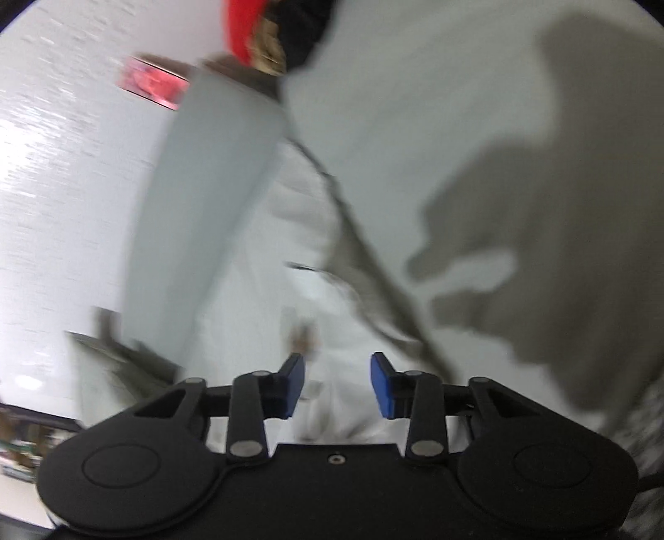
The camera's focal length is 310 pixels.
Checking the spot at (x=368, y=72) against the spot at (x=459, y=339), the farther from the camera turns out to be the spot at (x=368, y=72).
Checking the spot at (x=304, y=192) against the spot at (x=93, y=300), the farther from the camera turns out to be the spot at (x=93, y=300).
As the crow flies, the spot at (x=472, y=294) to the spot at (x=459, y=339) is 2.5 cm.
